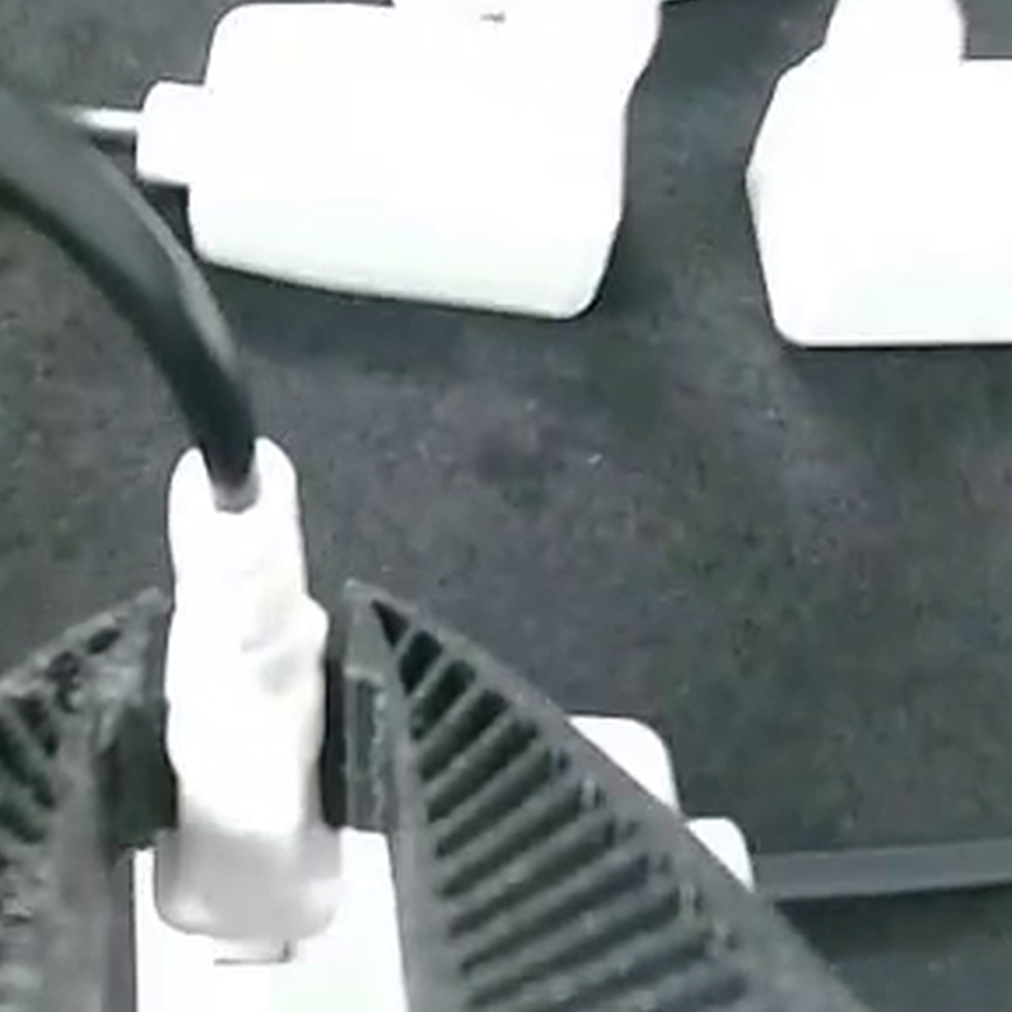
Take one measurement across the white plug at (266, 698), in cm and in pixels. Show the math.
Actual span ≈ 1.2 cm
Opposite edges: (166, 698), (323, 698)
Span in the image = 323 − 166 = 157 px
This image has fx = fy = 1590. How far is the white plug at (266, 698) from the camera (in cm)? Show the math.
Depth = focal length × actual span ÷ span in the image = 1590 × 1.2 ÷ 157 = 12.2 cm
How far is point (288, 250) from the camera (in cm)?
18.5
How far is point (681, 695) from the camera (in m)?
0.168
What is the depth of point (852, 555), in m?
0.176
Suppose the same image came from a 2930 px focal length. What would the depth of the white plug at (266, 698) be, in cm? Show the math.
Depth = focal length × actual span ÷ span in the image = 2930 × 1.2 ÷ 157 = 22.4 cm
